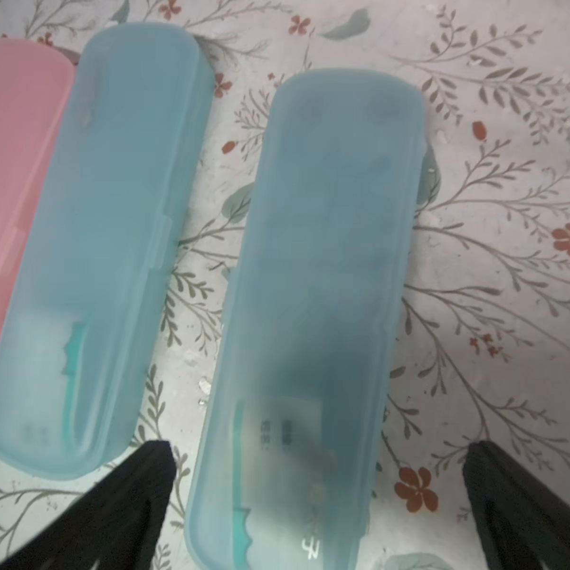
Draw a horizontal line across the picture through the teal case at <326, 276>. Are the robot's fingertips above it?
No.
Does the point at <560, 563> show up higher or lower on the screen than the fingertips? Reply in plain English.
In the frame, the point at <560, 563> appears lower than the fingertips.
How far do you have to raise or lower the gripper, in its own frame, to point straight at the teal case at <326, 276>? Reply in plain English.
For the arm to point straight at the teal case at <326, 276>, its up/down shift in the gripper's frame is 2.1 cm up.
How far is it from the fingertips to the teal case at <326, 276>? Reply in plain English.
The teal case at <326, 276> is located 7.9 cm from the end effector's fingertips.
